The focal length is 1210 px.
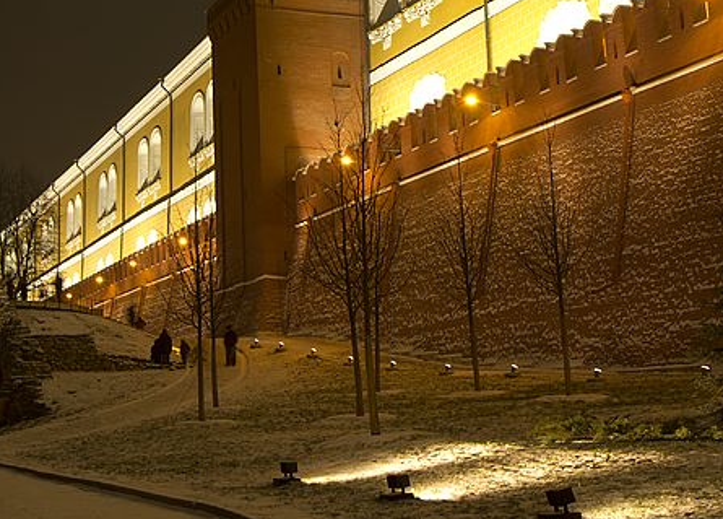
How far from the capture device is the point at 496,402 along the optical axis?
57.3 feet

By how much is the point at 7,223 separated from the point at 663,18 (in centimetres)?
3341

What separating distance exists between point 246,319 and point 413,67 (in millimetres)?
8830

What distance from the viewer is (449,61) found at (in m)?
33.5

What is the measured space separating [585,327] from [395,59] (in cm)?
1625

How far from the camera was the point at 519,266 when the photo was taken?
79.9 ft

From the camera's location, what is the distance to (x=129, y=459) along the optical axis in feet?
54.9

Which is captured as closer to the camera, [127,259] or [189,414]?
[189,414]

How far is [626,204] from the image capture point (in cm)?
2173

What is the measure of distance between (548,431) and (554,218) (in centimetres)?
902

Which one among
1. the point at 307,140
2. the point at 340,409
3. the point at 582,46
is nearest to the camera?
the point at 340,409

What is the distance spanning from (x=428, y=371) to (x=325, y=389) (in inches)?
91.1

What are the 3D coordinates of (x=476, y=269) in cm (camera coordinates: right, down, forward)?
(222, 18, 2396)

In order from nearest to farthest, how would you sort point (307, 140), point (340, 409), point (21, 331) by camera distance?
point (340, 409) → point (21, 331) → point (307, 140)

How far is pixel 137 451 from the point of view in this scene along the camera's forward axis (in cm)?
1773

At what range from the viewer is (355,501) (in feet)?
32.8

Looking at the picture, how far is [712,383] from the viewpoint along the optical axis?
1258 centimetres

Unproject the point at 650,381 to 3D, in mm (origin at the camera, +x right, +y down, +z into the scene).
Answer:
(4176, 1756, 18293)

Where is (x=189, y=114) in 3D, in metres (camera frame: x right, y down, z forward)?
(-7.69, -6.46, 53.45)

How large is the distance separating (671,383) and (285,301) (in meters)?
18.4

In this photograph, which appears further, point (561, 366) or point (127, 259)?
point (127, 259)

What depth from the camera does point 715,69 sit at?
66.3 ft

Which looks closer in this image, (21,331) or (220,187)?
(21,331)
